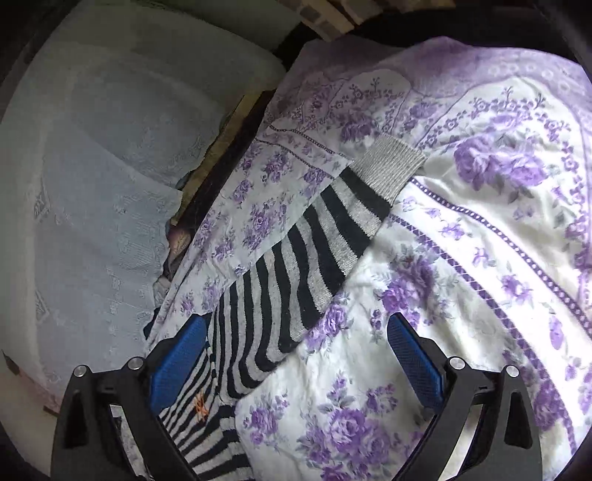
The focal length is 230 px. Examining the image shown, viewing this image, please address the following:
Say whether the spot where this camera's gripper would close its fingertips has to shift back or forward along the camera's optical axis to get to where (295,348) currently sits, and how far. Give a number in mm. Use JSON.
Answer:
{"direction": "forward", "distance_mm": 53}

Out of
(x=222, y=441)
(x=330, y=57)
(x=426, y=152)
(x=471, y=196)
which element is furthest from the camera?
(x=330, y=57)

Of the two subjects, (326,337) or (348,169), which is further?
(348,169)

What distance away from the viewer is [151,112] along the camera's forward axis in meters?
0.414

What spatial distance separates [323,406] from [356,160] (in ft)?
0.768

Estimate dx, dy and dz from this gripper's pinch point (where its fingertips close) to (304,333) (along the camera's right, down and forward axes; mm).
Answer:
(5, 32, 53)

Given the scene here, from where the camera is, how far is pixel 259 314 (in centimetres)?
24.9

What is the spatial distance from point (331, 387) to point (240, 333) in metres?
0.155

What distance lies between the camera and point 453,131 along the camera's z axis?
0.438 ft

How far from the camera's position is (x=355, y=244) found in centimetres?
18.3

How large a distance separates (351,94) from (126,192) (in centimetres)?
56.4

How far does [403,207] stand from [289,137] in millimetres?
257

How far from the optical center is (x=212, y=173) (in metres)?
0.548

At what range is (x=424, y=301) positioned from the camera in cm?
11.4

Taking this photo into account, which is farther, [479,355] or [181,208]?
[181,208]

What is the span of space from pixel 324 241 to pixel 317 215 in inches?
1.61

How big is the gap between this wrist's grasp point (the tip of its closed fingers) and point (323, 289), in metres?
0.064

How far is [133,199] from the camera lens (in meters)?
0.473

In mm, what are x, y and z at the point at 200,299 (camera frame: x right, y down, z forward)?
(-189, 92, 409)

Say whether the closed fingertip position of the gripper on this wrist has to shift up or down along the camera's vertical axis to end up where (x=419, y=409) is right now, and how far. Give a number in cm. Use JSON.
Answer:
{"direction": "down", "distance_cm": 4.5}

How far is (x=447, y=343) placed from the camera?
93 millimetres

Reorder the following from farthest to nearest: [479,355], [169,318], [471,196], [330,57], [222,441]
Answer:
[169,318], [330,57], [222,441], [471,196], [479,355]

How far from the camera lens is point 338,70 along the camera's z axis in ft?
1.002

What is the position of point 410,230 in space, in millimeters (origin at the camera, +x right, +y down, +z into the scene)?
(77, -15, 142)

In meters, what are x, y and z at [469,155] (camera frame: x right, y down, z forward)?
(0.121, -0.068, 0.116)

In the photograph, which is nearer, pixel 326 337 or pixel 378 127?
pixel 326 337

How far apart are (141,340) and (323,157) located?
2.884 feet
